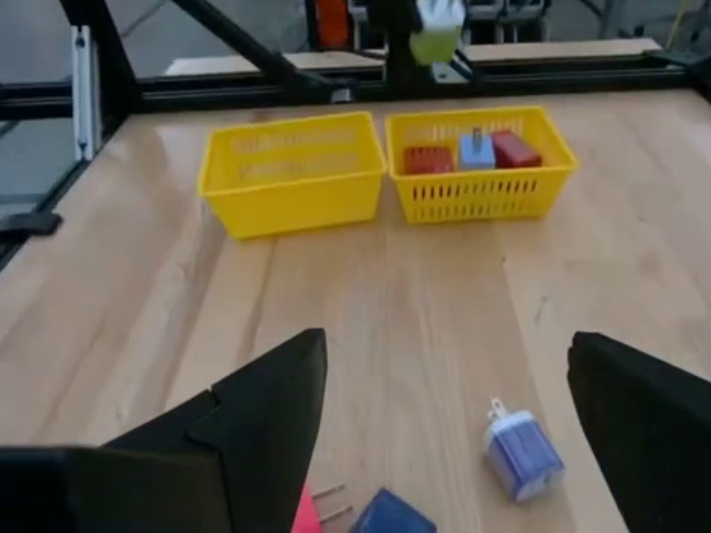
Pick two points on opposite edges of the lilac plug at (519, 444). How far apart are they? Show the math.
Actual size ≈ 3.2 cm
Edge pixels: (489, 461), (542, 432)
Size in the image = √((542 - 489)² + (461 - 432)²) = 60 px
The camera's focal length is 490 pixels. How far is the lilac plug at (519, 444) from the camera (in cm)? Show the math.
Depth = focal length × actual size / size in the image = 490 × 3.2 / 60 = 26.1 cm
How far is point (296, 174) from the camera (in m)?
0.487
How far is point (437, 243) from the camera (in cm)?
41.0
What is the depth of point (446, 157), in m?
0.460
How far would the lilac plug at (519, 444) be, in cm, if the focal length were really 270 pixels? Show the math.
Depth = focal length × actual size / size in the image = 270 × 3.2 / 60 = 14.4 cm
